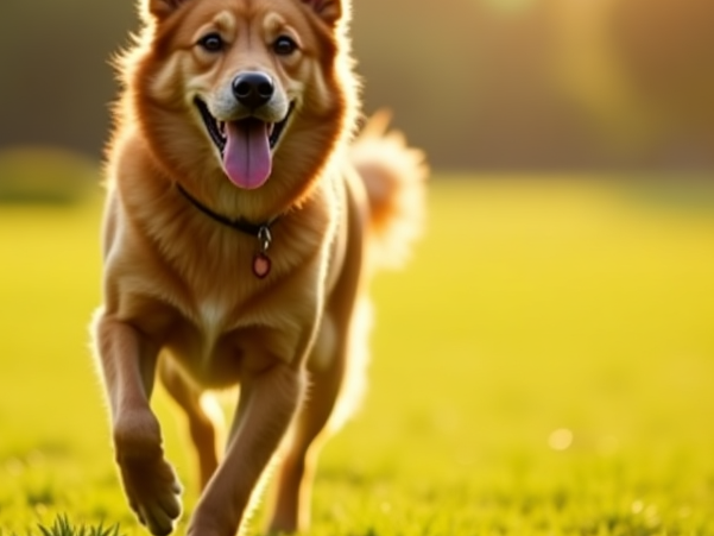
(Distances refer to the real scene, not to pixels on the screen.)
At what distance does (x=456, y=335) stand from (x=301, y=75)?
30.1 feet

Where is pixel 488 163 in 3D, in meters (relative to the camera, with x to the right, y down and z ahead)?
(6.08, -4.83, 66.39)

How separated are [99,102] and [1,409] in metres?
49.7

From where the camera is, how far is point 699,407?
385 inches

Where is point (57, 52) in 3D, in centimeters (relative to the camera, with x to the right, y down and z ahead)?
(-1188, -853, 5649)

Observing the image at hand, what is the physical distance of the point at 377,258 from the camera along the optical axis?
6855 millimetres

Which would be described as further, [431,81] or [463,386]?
[431,81]

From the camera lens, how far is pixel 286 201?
4.86 m

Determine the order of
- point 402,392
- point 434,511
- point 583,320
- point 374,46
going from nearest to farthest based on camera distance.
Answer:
1. point 434,511
2. point 402,392
3. point 583,320
4. point 374,46

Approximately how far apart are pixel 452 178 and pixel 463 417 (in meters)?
45.9

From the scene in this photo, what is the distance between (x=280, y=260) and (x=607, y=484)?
99.7 inches

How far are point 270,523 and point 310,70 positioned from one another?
5.85 ft

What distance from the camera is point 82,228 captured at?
26205 millimetres

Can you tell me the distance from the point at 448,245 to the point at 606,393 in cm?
1383

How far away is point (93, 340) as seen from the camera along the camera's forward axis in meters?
4.86

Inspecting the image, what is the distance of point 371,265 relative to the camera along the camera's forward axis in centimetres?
673

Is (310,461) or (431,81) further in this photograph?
(431,81)

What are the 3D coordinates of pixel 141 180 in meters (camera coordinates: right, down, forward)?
(-0.73, -0.30, 4.88)

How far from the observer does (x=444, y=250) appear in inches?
917

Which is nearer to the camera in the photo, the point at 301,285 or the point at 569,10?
the point at 301,285

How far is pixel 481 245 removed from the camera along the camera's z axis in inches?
944

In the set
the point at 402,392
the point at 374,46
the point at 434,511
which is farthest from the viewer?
the point at 374,46

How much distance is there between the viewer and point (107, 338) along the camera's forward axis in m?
4.71
